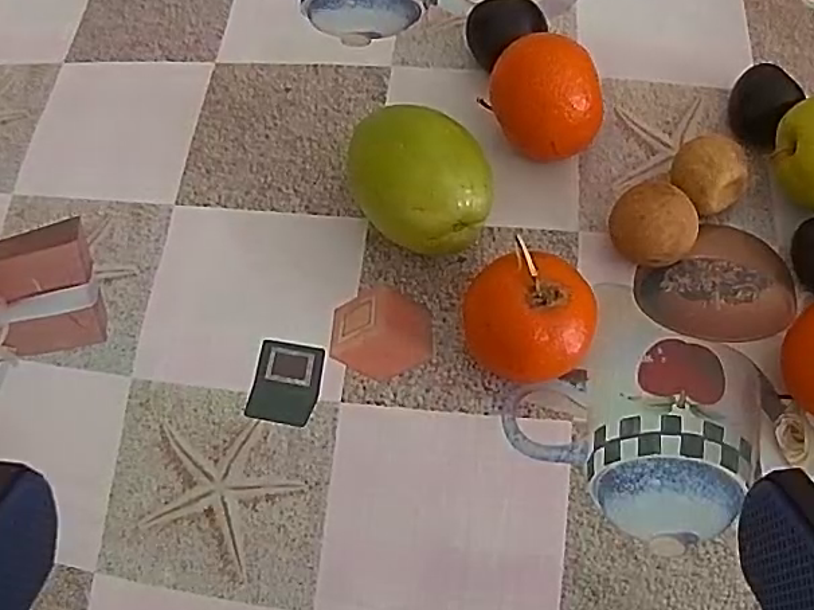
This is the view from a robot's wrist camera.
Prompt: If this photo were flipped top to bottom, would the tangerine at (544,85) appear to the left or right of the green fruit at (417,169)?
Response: right

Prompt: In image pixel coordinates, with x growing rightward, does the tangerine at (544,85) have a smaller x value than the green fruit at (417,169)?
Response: no

